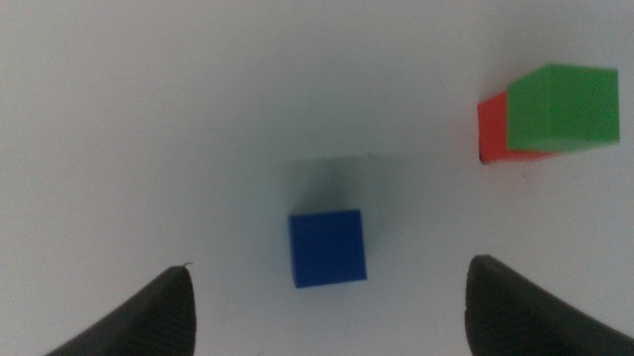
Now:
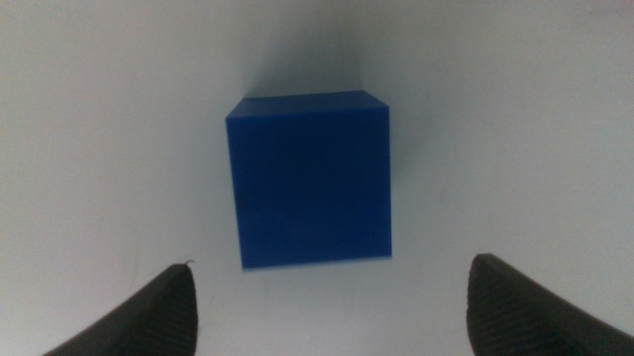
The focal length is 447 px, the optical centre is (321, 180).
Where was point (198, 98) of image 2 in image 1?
[269, 219]
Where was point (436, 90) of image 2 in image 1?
[386, 209]
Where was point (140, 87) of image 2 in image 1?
[241, 215]
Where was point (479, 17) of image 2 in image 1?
[401, 175]
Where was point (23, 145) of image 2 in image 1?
[178, 249]
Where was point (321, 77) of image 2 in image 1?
[329, 206]
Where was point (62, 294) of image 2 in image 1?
hidden
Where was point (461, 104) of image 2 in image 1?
[399, 216]
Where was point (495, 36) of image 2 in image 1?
[410, 183]
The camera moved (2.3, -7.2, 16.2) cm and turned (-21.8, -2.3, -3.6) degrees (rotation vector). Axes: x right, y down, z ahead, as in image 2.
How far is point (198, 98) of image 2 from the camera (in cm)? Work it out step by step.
Match in image 1: (269, 219)
Lens distortion: small
Corrected for the turn = (269, 219) rotated by (21.8, 2.3, 3.6) degrees = (289, 42)
Parallax in x = 289 - 198 = 91 px
Pixels from centre = 289 - 321 = -32 px
Depth = (focal length * move right - pixels from centre * move ahead) / parallax = (447 * 2.3 - (-32) * 16.2) / 91 = (1028.1 - (-518.4)) / 91 = 1546.5 / 91 = 17.0 cm
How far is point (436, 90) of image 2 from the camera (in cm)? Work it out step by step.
Match in image 1: (386, 209)
Lens distortion: small
Corrected for the turn = (386, 209) rotated by (21.8, 2.3, 3.6) degrees = (412, 39)
Parallax in y = 39 - 90 = -51 px
Pixels from centre = 39 - 180 = -141 px
Depth = (focal length * move down - pixels from centre * move ahead) / parallax = (447 * (-7.2) - (-141) * 16.2) / (-51) = (-3218.4 - (-2284.2)) / (-51) = -934.2 / (-51) = 18.3 cm
